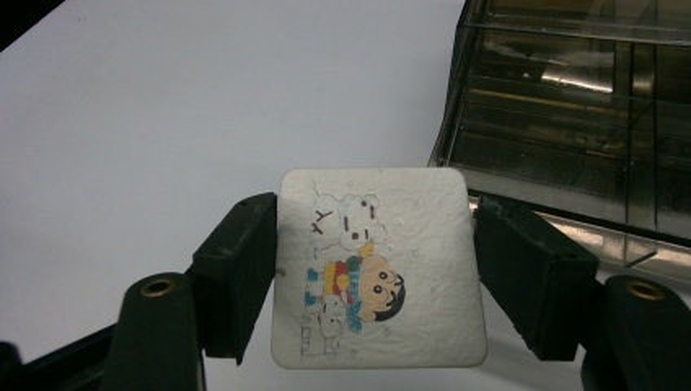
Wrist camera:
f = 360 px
Query: In terms of distance from the camera, by what margin does the spot at pixel (x=437, y=105) exceed the spot at pixel (x=444, y=302)? Use centimeters.
Result: I'd say 18.5cm.
Query: Please report the distance between the lens and the spot at pixel (x=274, y=150). Use centimeters.
Result: The spot at pixel (x=274, y=150) sits about 26.7cm away.
Query: Nearer to camera: the spot at pixel (x=611, y=269), or the spot at pixel (x=137, y=261)?
Result: The closer one is the spot at pixel (x=611, y=269).
